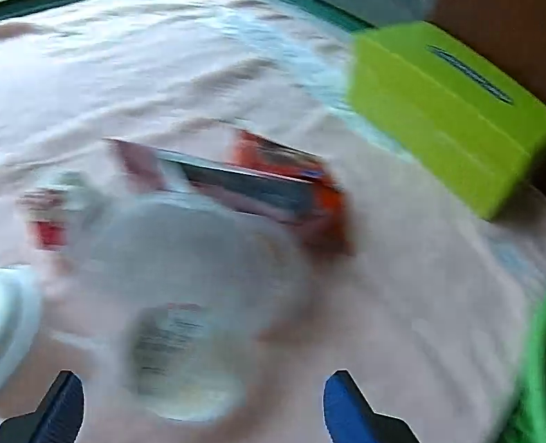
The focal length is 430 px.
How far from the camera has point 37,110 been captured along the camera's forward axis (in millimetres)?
349

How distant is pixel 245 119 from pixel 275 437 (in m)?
0.29

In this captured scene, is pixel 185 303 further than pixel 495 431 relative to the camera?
No

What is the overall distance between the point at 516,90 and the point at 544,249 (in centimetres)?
16.9

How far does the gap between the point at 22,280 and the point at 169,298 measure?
3.21 inches

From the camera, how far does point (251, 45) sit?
1.759 ft

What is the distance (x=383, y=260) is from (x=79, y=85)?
0.33 m

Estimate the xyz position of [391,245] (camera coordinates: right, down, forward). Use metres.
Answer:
(0.092, 0.017, 0.323)

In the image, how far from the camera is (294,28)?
0.62 m

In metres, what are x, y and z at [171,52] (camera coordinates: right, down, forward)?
(-0.114, -0.205, 0.472)

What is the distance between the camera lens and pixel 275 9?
2.193 feet

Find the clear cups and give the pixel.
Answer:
(181, 296)

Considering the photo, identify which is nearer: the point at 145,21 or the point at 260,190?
the point at 260,190

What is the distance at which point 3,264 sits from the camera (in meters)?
0.23

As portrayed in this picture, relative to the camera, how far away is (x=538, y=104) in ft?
1.29

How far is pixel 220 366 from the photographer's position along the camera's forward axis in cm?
19.1

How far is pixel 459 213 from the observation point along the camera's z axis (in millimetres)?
377

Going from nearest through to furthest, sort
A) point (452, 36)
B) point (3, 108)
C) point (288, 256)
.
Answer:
point (288, 256)
point (3, 108)
point (452, 36)
